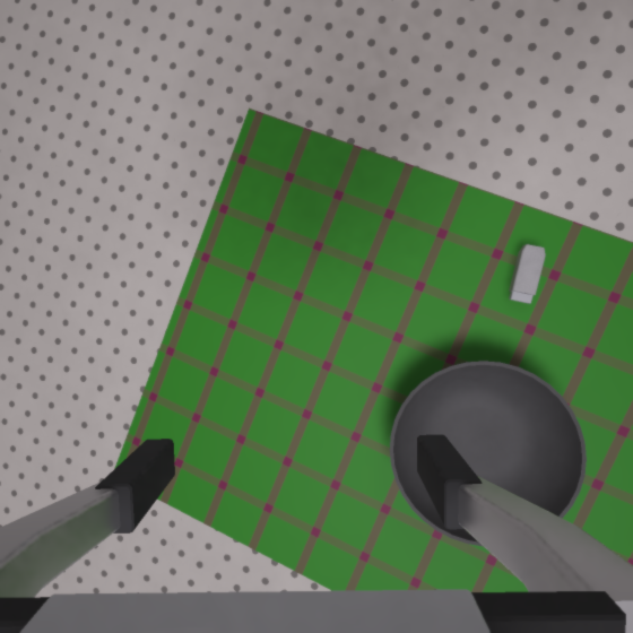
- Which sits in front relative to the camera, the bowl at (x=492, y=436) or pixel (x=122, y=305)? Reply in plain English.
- The bowl at (x=492, y=436) is nearer the lens.
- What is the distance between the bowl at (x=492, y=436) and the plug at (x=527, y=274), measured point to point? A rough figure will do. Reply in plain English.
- roughly 14 cm
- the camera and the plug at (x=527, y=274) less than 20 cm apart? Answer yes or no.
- No
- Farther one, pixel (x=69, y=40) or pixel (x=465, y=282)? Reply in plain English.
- Pixel (x=69, y=40) is farther.
